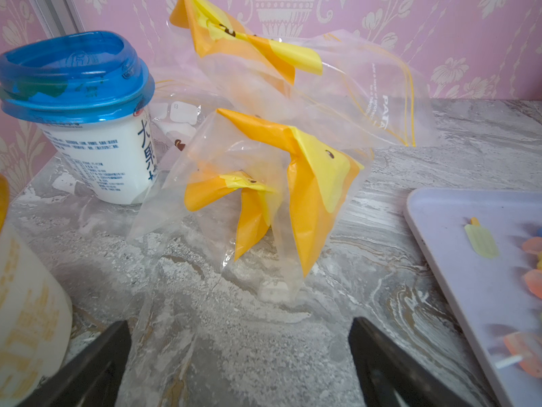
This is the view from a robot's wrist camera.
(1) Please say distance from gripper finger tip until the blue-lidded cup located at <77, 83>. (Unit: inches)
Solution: 6.3 in
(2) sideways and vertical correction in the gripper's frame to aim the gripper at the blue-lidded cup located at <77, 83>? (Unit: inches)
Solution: left: 3.9 in, up: 3.3 in
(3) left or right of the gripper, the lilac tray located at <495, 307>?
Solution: right
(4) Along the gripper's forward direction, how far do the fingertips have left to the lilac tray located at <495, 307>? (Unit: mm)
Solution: 44 mm
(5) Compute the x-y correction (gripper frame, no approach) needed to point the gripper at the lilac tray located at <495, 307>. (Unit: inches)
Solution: right: 6.8 in, down: 1.7 in
